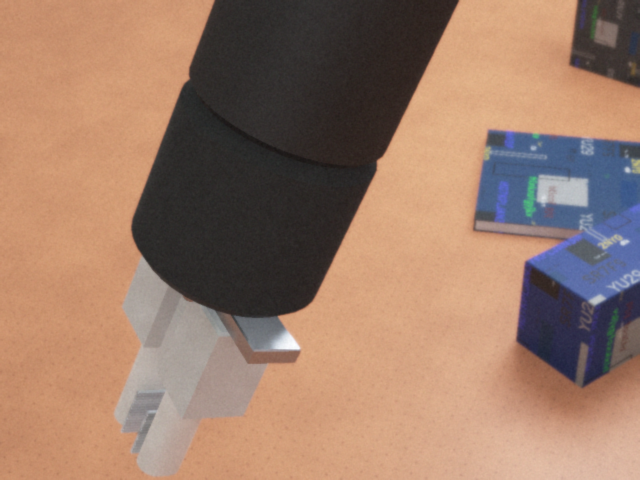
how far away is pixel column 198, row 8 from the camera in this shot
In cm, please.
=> 132.9 cm
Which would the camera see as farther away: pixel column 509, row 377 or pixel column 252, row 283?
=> Pixel column 509, row 377
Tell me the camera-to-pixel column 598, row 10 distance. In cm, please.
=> 114.6 cm
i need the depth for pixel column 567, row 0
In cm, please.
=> 133.7 cm
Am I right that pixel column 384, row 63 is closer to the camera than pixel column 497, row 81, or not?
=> Yes
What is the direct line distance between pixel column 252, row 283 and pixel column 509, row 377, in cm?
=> 48.3 cm
